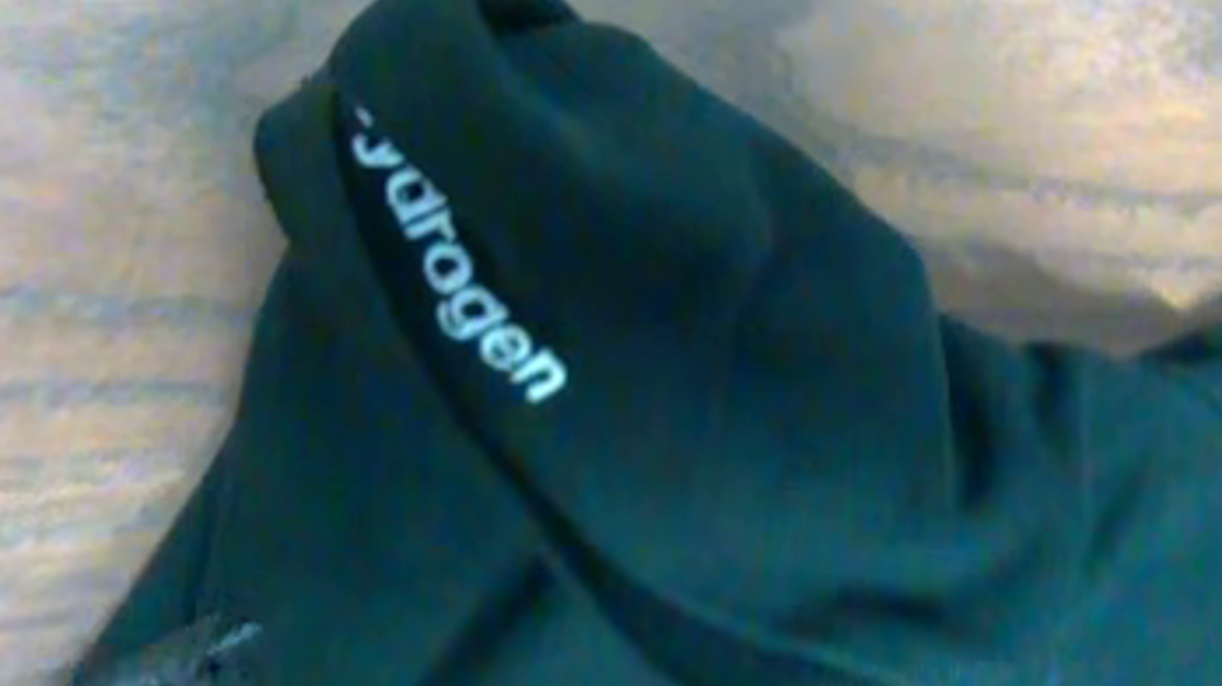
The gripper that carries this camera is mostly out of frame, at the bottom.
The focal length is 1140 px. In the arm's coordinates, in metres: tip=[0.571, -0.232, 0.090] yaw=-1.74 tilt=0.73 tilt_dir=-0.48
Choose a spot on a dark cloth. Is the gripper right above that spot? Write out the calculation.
Dark cloth: pixel (793, 509)
Where the gripper would land: (626, 615)
Gap right in the image ≈ 0.021 m
Gap up in the image ≈ 0.016 m
Image right, in the arm's axes = (cos(yaw), sin(yaw)) = (cos(-1.74), sin(-1.74)) = (-0.168, -0.986)
Image up, in the arm's axes = (-sin(yaw), cos(yaw)) = (0.986, -0.168)
Move = gap right * image right + gap up * image up = 0.021 * (-0.168, -0.986) + 0.016 * (0.986, -0.168) = (0.012, -0.023) m
New position = tip + move = (0.571, -0.232) + (0.012, -0.023) = (0.583, -0.255) m
Distance to move = sqrt(0.012^2 + (-0.023)^2) = 0.026 m
Lined up (within 0.02 m)? 0.026 >= 0.02, so no
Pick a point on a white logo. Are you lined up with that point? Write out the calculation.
White logo: pixel (460, 285)
Where the gripper would land: (626, 615)
Gap right in the image ≈ -0.026 m
Gap up in the image ≈ 0.045 m
Image right, in the arm's axes = (cos(yaw), sin(yaw)) = (cos(-1.74), sin(-1.74)) = (-0.168, -0.986)
Image up, in the arm's axes = (-sin(yaw), cos(yaw)) = (0.986, -0.168)
Move = gap right * image right + gap up * image up = -0.026 * (-0.168, -0.986) + 0.045 * (0.986, -0.168) = (0.049, 0.018) m
New position = tip + move = (0.571, -0.232) + (0.049, 0.018) = (0.620, -0.214) m
Distance to move = sqrt(0.049^2 + 0.018^2) = 0.052 m
Lined up (within 0.02 m)? 0.052 >= 0.02, so no
